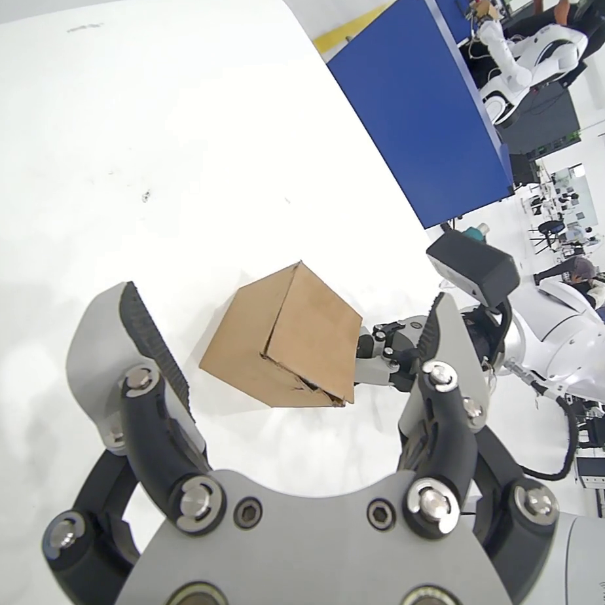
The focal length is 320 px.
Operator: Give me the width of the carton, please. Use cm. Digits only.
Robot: 11.7
